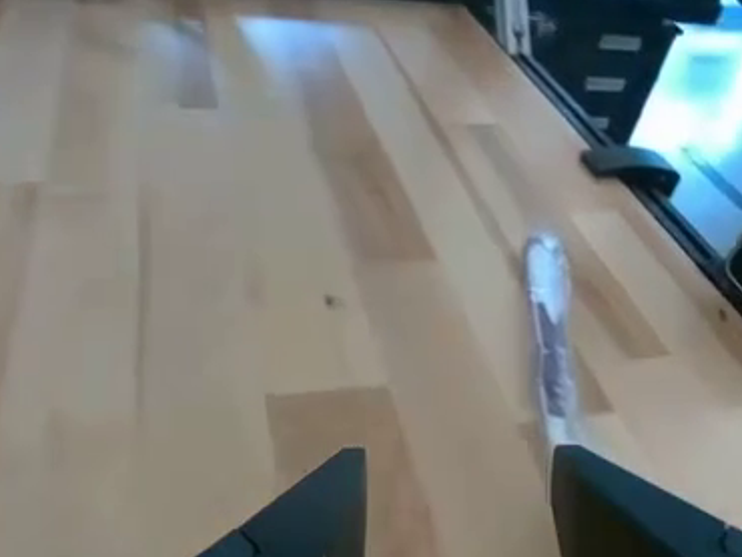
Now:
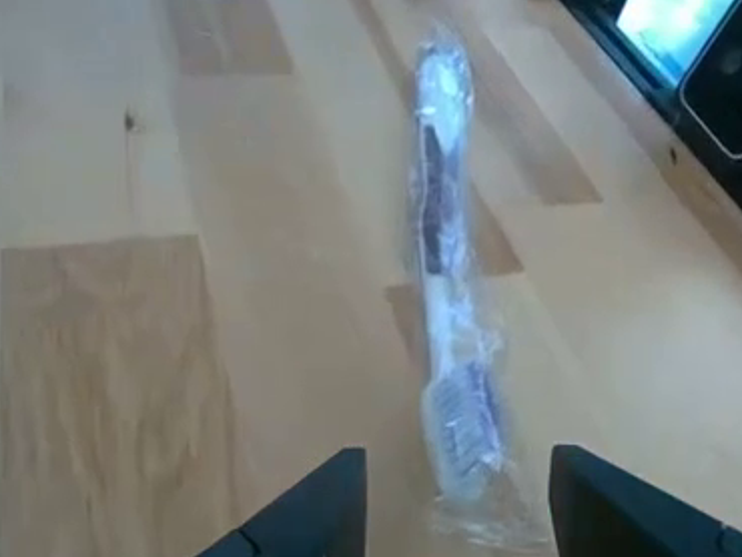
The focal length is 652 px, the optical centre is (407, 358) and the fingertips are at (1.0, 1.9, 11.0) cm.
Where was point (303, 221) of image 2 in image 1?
[457, 376]
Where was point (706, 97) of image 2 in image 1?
out of view
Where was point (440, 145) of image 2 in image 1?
[550, 318]
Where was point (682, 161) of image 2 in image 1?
[730, 318]
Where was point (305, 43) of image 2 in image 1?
[442, 235]
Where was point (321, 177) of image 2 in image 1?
[465, 341]
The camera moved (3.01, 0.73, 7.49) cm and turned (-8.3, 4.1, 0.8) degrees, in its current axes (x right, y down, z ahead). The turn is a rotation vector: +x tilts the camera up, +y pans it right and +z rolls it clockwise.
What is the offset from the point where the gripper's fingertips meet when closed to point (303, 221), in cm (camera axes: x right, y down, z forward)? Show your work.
Match in image 1: (457, 376)
Lens distortion: small
Without the rotation = (457, 376) rotated by (8.3, -4.1, -0.8) degrees = (410, 281)
Shift in x = 410 - 303 = 107 px
Pixels from centre = 410 - 407 = 3 px
Depth = (focal length × move right - pixels from centre × move ahead) / shift = (652 × 3.01 - 3 × 7.49) / 107 = (1962.52 - 22.47) / 107 = 1940.05 / 107 = 18.1 cm
Right of the camera = (x - centre x) × depth / focal length = (303 - 407) × 18.1 / 652 = -2.9 cm
Down from the camera = (y - centre y) × depth / focal length = (221 - 358) × 18.1 / 652 = -3.8 cm
Offset = (right, down, depth) - fingertips = (-2.9, -3.8, 18.1) - (1.0, 1.9, 11.0) = (-3.9, -5.7, 7.1) cm
Between the fingers? no
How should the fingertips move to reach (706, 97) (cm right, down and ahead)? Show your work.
Match in image 1: out of view, so can't triangulate
Depth by eye ≈ 23.6 cm
Right of the camera ≈ 11.0 cm
Down from the camera ≈ -9.6 cm
Offset = (right, down, depth) - fingertips = (11.0, -9.6, 23.6) - (1.0, 1.9, 11.0) = (10.0, -11.5, 12.6) cm
Between the fingers? no
